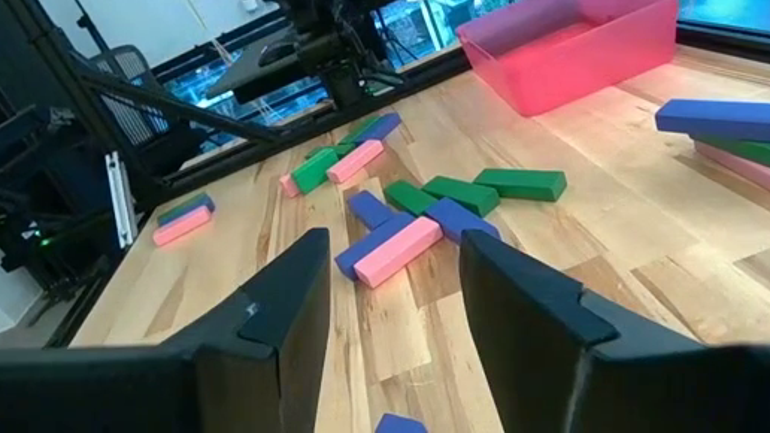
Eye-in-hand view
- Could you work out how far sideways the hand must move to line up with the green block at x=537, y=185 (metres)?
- 0.128 metres right.
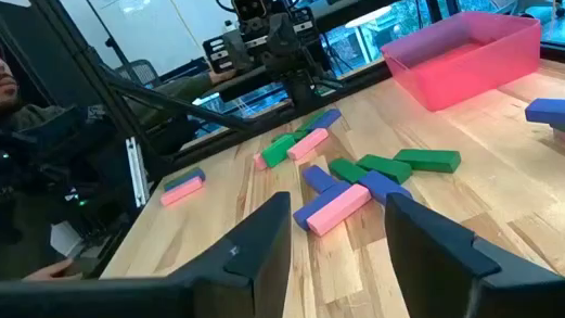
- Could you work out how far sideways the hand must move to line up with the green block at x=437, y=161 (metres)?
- 0.125 metres right.
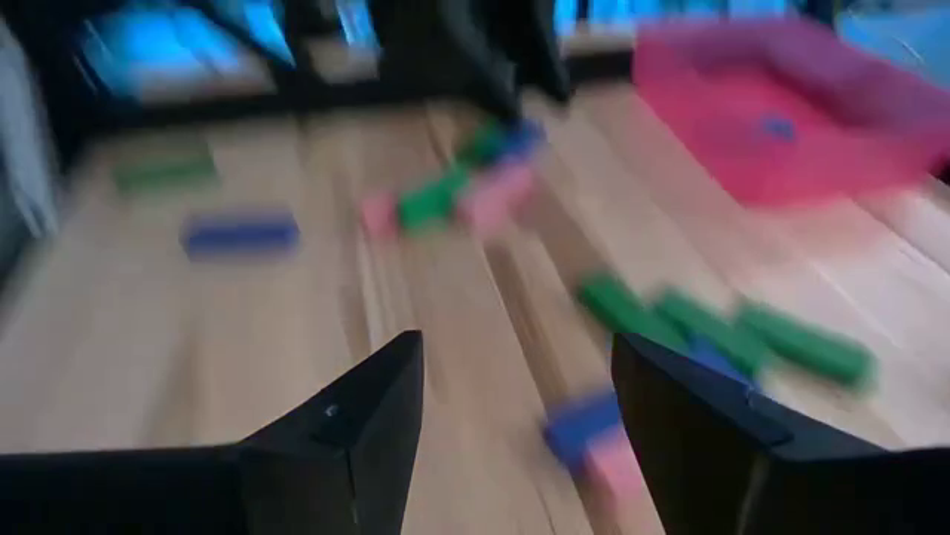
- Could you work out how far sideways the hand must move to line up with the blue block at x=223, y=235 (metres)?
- 0.197 metres left.
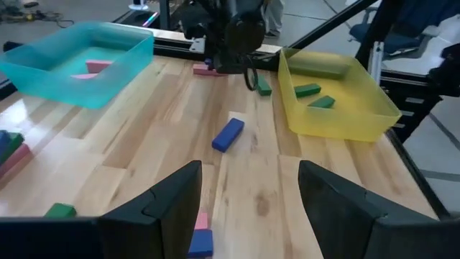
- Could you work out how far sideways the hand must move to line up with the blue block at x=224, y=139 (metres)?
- 0.022 metres left.
